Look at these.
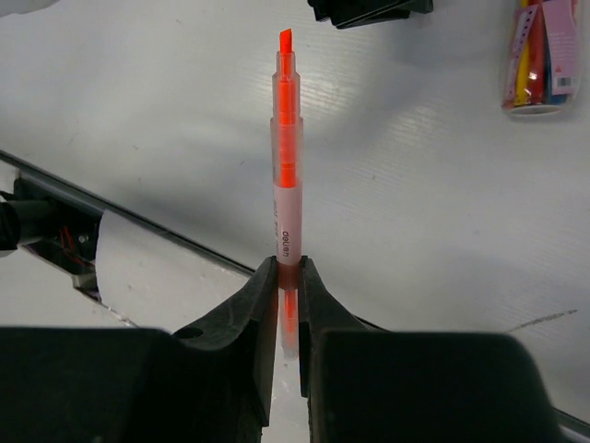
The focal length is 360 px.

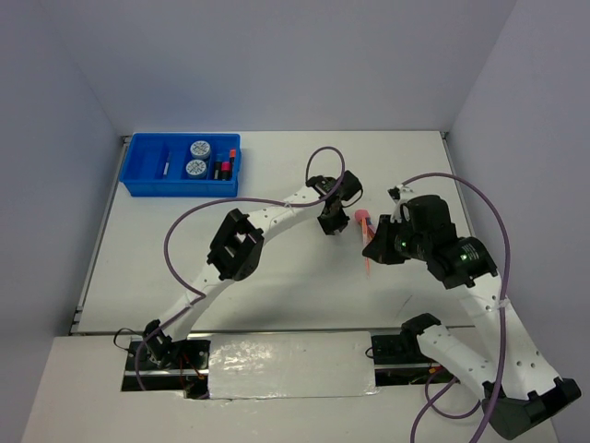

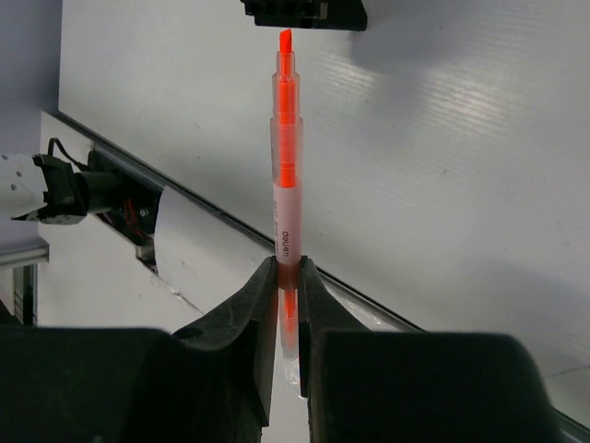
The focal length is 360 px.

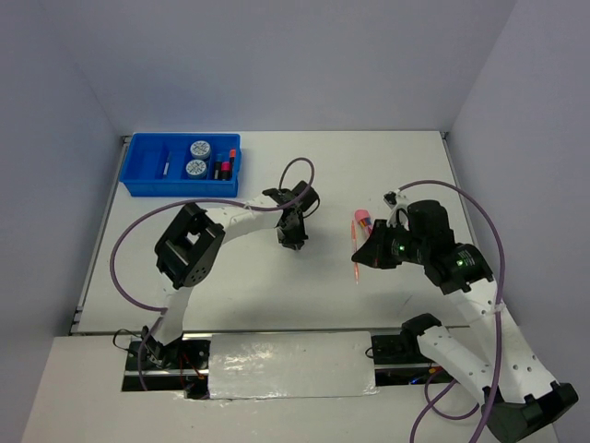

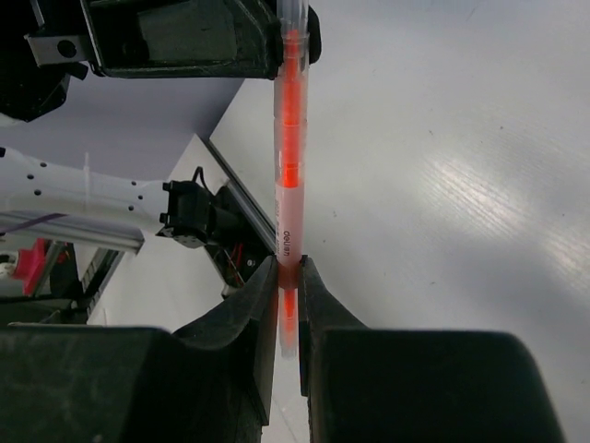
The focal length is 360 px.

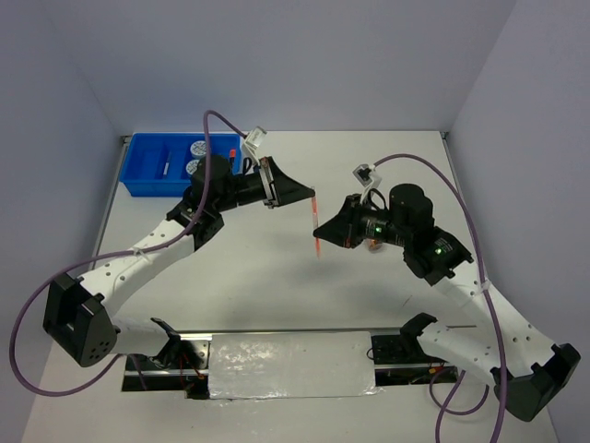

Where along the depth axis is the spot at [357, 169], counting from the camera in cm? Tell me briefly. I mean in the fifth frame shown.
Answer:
Maybe 49.2 centimeters.
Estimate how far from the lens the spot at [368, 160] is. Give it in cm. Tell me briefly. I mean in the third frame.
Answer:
33.4 centimeters.
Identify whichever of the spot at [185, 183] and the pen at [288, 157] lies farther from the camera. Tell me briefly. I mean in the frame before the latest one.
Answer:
I'd go with the spot at [185, 183].
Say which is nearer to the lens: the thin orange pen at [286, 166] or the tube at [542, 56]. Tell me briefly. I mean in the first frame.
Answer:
Closer: the thin orange pen
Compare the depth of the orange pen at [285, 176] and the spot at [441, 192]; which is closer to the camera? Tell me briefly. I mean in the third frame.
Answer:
The orange pen at [285, 176] is nearer.
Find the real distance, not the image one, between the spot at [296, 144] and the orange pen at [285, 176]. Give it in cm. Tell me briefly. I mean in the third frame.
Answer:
Around 1.1 centimeters, point to point.
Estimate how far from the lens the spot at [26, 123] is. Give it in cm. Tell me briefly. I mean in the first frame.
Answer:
It's about 55.0 centimeters away.
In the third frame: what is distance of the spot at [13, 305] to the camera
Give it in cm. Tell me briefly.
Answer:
97.1 centimeters or so.
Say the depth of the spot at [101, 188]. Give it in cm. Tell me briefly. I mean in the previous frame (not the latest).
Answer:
Depth: 45.0 centimeters.
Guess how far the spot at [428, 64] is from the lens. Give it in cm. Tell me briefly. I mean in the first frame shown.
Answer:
30.2 centimeters.
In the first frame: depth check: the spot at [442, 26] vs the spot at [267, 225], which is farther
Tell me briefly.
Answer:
That would be the spot at [267, 225].
